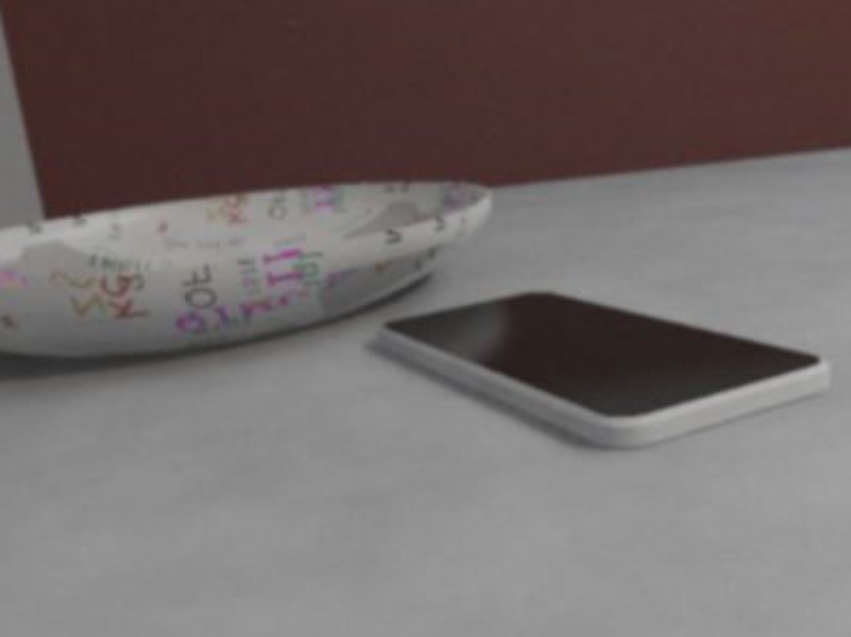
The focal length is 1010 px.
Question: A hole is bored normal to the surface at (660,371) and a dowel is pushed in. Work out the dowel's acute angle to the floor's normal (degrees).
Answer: 0 degrees.

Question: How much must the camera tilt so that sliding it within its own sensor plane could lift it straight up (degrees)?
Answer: 12 degrees.

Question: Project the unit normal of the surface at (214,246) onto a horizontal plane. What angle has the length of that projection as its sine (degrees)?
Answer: 29 degrees.

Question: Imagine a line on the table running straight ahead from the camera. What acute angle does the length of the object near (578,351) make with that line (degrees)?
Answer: 24 degrees.

